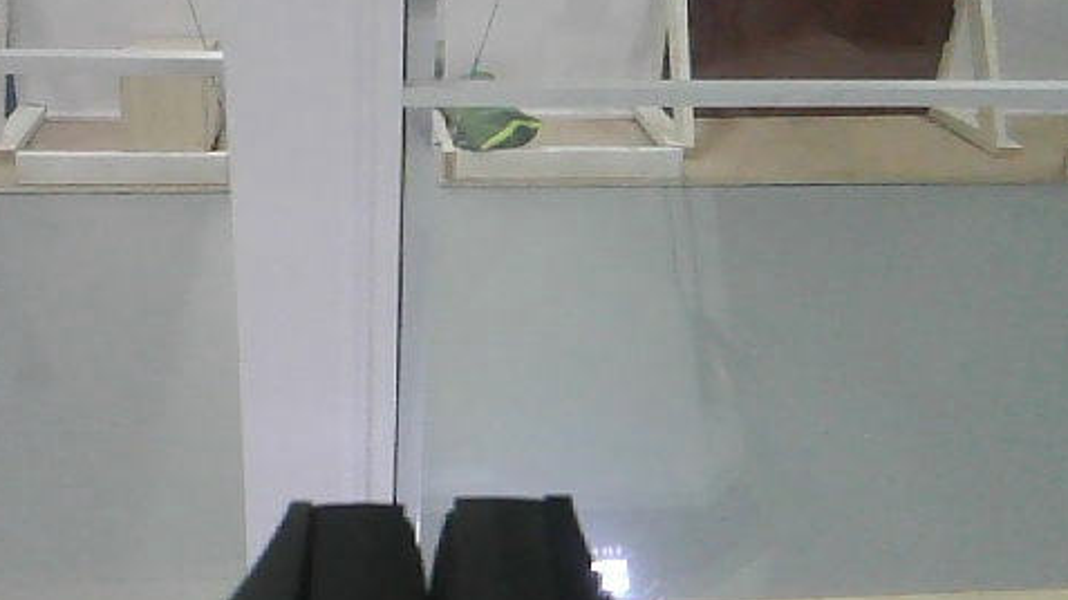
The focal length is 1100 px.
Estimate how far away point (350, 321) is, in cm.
53.8
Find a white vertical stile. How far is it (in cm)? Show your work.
Position in the image: (312, 213)
Opposite edges: (231, 183), (399, 183)
Apparent size = 399 - 231 = 168 px
Physical size: about 7.7 cm
Distance = focal length * physical size / apparent size = 1100 * 7.7 / 168 = 50.4 cm
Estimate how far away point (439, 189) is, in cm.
53.4
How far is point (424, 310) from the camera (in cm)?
56.5
